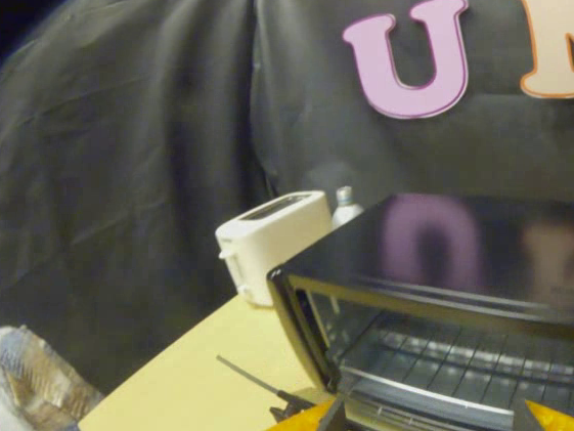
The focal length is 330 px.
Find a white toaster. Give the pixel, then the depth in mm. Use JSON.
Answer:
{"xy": [272, 240], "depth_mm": 539}

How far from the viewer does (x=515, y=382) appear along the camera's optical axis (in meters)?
0.214

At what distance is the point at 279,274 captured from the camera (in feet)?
0.843

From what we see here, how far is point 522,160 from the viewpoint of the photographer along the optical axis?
19.06 inches

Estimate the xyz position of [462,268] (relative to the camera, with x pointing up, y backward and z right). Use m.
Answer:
(-0.037, -0.183, 0.107)

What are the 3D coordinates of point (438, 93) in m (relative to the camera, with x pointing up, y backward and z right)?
(0.282, -0.567, 0.259)

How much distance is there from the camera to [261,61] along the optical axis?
852 mm

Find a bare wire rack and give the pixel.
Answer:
(477, 370)

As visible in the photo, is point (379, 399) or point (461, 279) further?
point (379, 399)

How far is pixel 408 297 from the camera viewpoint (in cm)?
17.5

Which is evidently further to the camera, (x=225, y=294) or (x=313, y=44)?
(x=225, y=294)

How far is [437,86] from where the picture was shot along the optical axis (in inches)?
22.16

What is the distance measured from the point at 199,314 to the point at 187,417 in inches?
20.49

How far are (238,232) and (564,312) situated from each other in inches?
18.66

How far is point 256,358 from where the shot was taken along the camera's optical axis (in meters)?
0.439

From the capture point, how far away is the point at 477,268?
0.178 metres

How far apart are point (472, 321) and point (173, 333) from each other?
85.9 centimetres

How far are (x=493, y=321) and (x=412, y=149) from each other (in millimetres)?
585

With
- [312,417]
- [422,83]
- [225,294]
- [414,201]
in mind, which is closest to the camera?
[312,417]
